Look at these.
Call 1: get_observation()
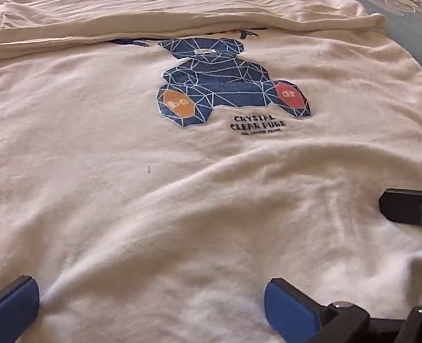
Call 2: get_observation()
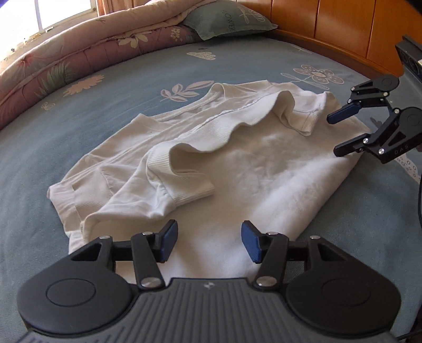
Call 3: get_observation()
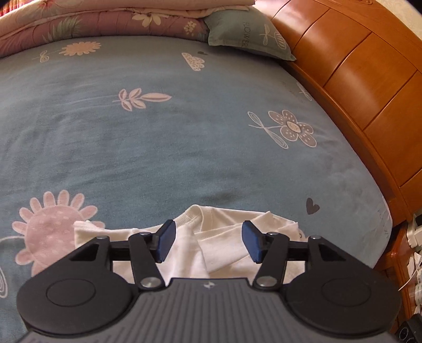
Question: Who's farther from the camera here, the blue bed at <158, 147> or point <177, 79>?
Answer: Point <177, 79> is the more distant one.

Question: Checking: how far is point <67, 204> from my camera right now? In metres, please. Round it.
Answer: Maybe 0.22 m.

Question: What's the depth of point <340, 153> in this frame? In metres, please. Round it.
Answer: Looks like 0.52 m.

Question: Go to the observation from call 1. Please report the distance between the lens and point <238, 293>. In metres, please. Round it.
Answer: 0.15 m from the camera.

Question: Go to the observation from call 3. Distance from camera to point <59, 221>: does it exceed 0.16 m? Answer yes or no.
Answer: Yes.

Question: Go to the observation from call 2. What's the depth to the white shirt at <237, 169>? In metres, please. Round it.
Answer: Approximately 0.21 m.

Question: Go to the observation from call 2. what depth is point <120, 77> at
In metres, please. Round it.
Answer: That's 0.47 m.

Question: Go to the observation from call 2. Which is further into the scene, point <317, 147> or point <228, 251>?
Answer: I'd go with point <317, 147>.

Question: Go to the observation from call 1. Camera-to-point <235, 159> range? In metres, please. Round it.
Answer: It's 0.20 m away.

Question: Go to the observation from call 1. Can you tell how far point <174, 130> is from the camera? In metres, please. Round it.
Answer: Its depth is about 0.21 m.

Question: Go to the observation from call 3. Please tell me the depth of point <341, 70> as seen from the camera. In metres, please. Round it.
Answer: That's 0.58 m.

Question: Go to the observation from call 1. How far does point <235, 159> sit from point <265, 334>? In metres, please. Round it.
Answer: Around 0.09 m, point to point.

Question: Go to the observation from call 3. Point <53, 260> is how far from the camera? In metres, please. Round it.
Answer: It's about 0.17 m away.

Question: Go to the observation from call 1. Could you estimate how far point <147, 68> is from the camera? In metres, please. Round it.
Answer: It's roughly 0.26 m from the lens.

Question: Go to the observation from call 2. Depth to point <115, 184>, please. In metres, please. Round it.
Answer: 0.19 m, roughly.

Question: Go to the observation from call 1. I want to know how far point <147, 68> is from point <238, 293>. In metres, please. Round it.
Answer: Best guess: 0.17 m.

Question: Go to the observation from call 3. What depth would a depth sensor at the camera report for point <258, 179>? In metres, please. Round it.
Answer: Depth: 0.35 m.

